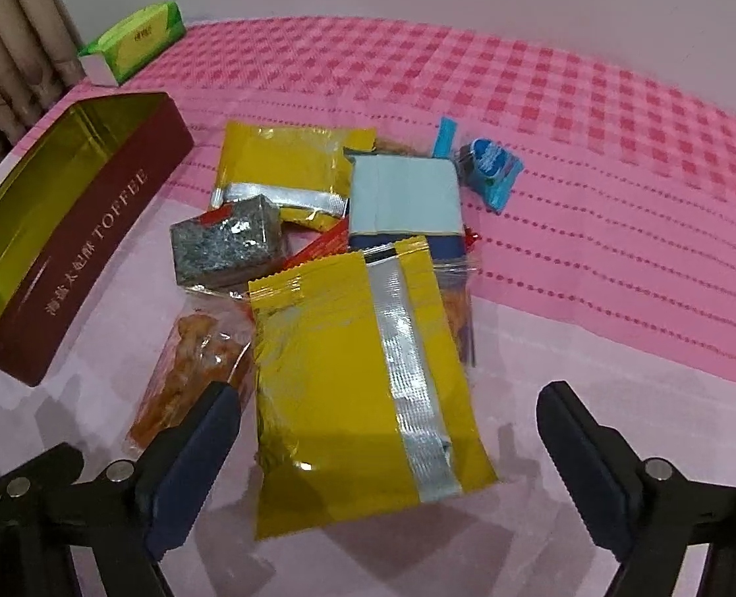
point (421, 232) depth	17.8 centimetres
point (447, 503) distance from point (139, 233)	25.0 centimetres
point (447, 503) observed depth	14.6 centimetres
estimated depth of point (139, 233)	24.7 centimetres
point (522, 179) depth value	22.2 centimetres
